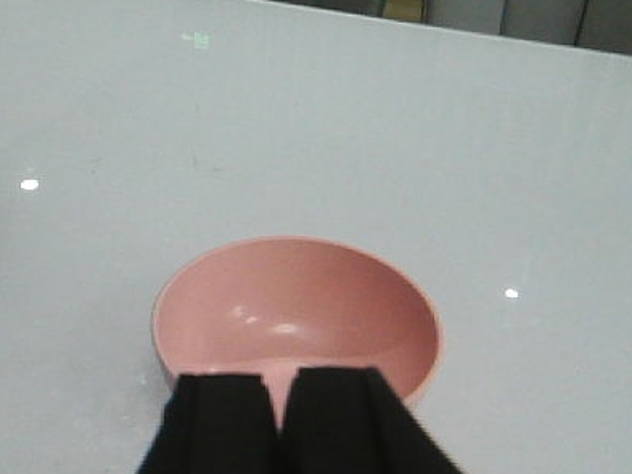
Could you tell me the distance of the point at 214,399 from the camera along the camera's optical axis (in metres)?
0.105

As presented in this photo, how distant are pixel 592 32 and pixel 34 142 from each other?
94.7cm

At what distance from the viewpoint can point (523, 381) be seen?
43.3cm

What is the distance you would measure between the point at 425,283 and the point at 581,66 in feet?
1.378

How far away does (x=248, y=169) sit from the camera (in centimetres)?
59.9

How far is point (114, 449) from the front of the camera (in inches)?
14.67

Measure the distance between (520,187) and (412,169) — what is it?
80 mm

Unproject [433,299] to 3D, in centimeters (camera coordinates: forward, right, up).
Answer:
(48.6, 7.1, -3.8)

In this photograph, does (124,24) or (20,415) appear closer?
(20,415)

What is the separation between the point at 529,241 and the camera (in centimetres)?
54.5

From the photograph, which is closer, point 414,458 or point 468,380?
point 414,458

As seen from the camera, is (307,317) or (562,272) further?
(562,272)

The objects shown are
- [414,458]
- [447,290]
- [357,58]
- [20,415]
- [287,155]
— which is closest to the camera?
[414,458]

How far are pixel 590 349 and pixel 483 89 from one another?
35.3cm

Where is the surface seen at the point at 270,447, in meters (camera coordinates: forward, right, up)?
(0.098, -0.006, -0.026)

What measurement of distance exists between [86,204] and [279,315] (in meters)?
0.196

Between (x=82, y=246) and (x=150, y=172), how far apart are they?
0.338 feet

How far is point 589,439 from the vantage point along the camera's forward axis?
1.325 ft

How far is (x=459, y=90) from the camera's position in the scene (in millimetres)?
743

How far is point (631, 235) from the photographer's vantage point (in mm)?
563

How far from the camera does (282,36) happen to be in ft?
2.727

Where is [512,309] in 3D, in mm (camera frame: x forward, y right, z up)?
(483, 116, -43)

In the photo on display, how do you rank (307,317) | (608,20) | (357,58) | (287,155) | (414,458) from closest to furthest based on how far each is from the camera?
(414,458)
(307,317)
(287,155)
(357,58)
(608,20)
